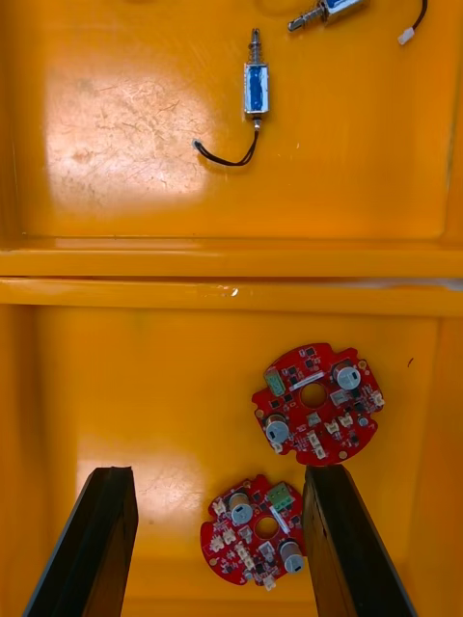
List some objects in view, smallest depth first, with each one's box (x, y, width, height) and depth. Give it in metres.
small blue solenoid: [244, 29, 25, 90]; 0.239 m
yellow plastic tray: [0, 0, 463, 277]; 0.260 m
red circuit board: [252, 343, 132, 124]; 0.276 m
yellow plastic tray: [0, 279, 463, 338]; 0.286 m
red circuit board: [201, 474, 104, 116]; 0.297 m

